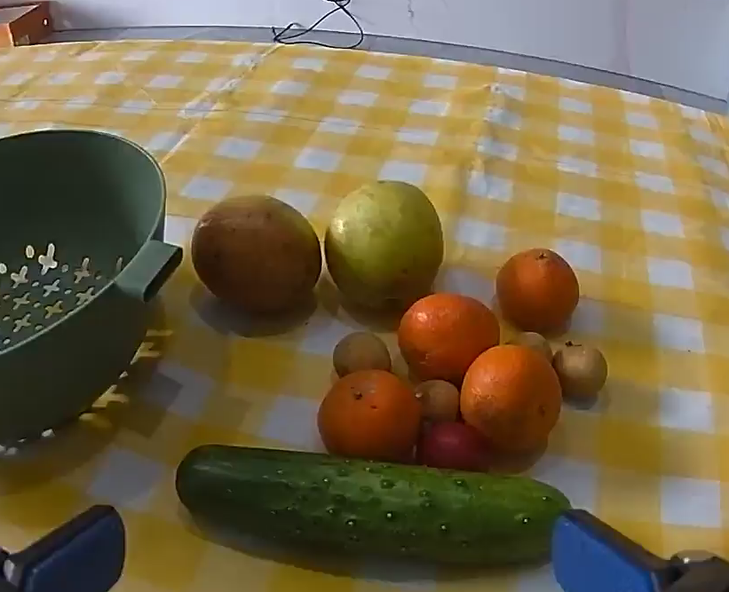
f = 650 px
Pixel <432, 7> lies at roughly 169 cm from the camera.
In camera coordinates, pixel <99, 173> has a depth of 35 cm.
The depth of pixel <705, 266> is 39 cm.
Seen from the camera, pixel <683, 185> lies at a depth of 47 cm.
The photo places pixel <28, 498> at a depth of 26 cm.
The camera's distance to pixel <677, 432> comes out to 30 cm.
